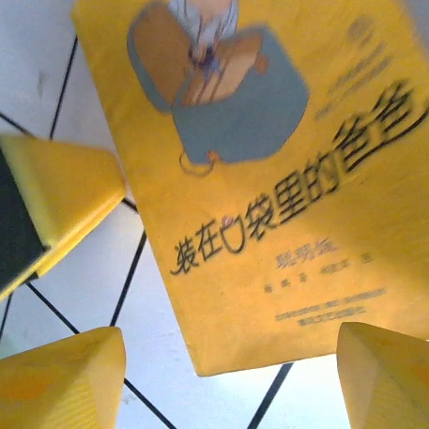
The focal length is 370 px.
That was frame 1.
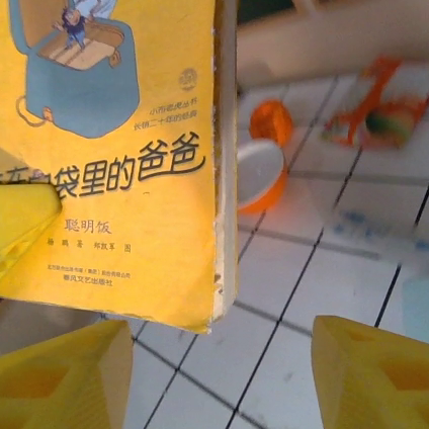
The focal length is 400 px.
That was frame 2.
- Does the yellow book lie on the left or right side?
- left
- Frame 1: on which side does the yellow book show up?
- right
